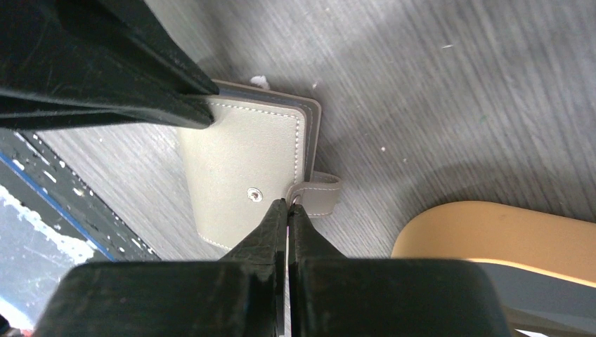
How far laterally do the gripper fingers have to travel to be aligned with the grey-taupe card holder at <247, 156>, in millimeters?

20 millimeters to the left

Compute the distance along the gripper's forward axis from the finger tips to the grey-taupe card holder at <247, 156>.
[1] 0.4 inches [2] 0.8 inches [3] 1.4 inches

[2] 0.8 inches

